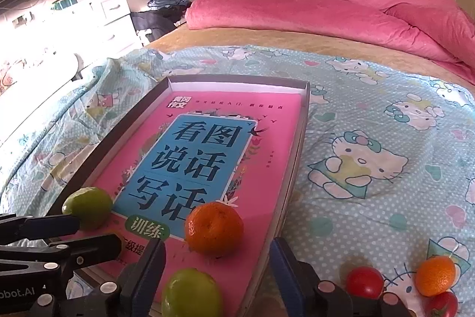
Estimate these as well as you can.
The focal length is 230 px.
[request] From the camera's view, does putting your hand on the left side of the smaller green fruit at pixel 91,205 and pushing move the smaller green fruit at pixel 91,205 toward the orange at pixel 214,227?
[reply] yes
[request] Which way should the smaller green fruit at pixel 91,205 slide to get closer to the centre of the photo, right or left?
[reply] right
